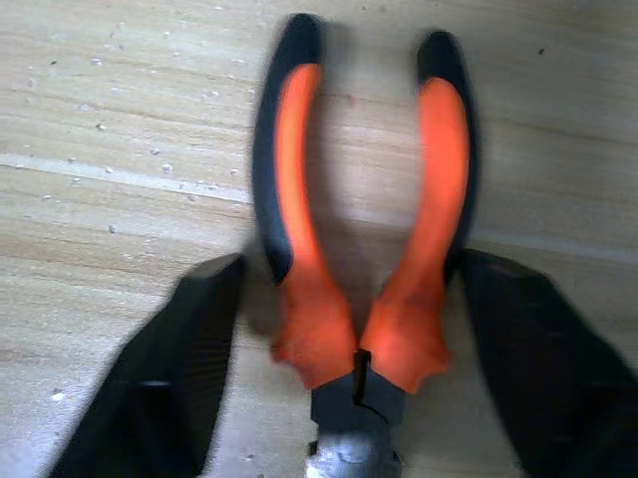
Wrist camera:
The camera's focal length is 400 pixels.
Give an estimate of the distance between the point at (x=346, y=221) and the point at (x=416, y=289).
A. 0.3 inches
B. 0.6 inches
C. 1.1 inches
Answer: C
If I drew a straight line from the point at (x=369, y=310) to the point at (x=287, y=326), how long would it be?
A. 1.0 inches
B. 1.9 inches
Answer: A
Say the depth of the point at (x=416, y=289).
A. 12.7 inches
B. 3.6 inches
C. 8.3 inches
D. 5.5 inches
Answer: B
